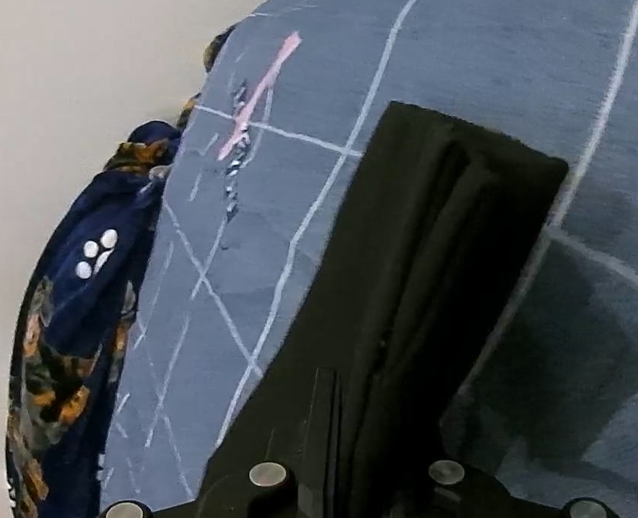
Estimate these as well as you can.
What's nearer the camera in this picture, the point at 356,60 or the point at 175,45? Answer: The point at 356,60.
What's nearer the camera in this picture, the point at 571,224 or the point at 143,453? Answer: The point at 571,224.
What's nearer the camera in this picture, the point at 629,290 or the point at 475,389? Answer: The point at 629,290.
What's the depth of the point at 142,81 in this frame? Roughly is fine. Answer: 60 cm.
